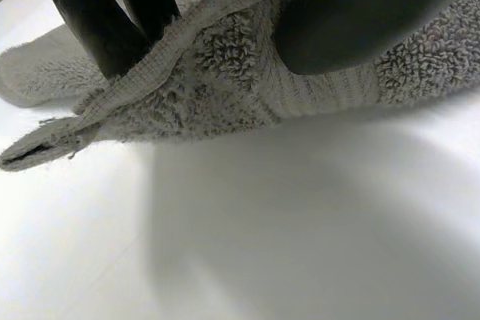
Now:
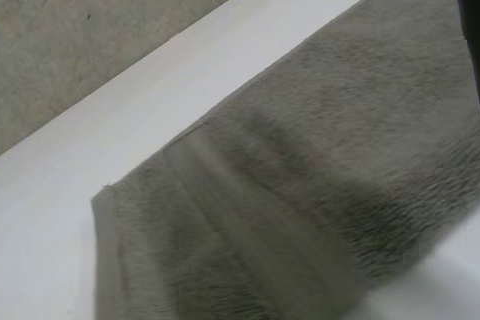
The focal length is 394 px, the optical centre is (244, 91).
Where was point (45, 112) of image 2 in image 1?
out of view
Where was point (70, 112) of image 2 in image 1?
[0, 7]
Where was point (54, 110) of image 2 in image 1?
out of view
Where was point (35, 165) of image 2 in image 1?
out of view
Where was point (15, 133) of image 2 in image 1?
out of view
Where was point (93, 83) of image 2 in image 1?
out of view
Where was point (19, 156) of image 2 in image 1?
out of view
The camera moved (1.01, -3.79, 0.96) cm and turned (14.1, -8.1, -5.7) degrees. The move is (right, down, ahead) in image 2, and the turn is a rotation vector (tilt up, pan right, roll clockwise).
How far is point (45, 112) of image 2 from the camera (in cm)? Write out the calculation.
In image 1: out of view, so can't triangulate
Depth ≈ 61.3 cm
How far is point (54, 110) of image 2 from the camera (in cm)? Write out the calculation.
In image 1: out of view, so can't triangulate
Depth ≈ 61.8 cm
